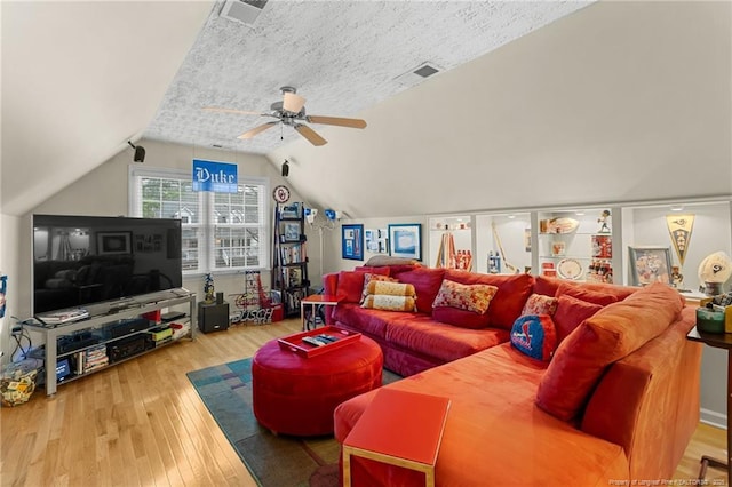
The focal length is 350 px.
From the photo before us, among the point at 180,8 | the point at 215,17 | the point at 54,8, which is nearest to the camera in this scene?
the point at 54,8

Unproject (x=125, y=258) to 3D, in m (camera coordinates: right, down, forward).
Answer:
(-2.71, 0.17, 3.89)

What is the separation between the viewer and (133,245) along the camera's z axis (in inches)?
157

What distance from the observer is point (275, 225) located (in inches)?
230

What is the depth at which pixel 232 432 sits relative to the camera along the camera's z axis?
243 cm

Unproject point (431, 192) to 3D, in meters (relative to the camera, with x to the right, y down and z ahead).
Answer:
(0.83, -0.64, 4.38)

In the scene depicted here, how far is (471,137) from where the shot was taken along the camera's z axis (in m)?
3.32

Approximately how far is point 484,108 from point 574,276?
78.9 inches

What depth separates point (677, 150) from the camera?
2.44 meters

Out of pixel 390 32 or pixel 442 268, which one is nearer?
pixel 390 32

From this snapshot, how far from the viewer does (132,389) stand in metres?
3.14

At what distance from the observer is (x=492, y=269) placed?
14.2 feet

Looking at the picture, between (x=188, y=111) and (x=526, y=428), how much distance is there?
4142 mm

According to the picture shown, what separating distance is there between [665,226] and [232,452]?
12.6 feet

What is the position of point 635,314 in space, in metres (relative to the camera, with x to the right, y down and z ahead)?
(1.28, 0.34, 1.65)

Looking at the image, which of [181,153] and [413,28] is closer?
[413,28]

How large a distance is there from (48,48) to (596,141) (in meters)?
3.29

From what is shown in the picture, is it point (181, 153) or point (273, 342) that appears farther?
point (181, 153)

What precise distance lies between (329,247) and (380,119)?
3.42m

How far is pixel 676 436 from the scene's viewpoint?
193cm

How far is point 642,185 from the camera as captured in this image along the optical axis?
283 cm

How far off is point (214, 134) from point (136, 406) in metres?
3.33

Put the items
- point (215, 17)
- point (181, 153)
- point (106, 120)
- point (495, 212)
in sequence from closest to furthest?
point (215, 17), point (106, 120), point (495, 212), point (181, 153)
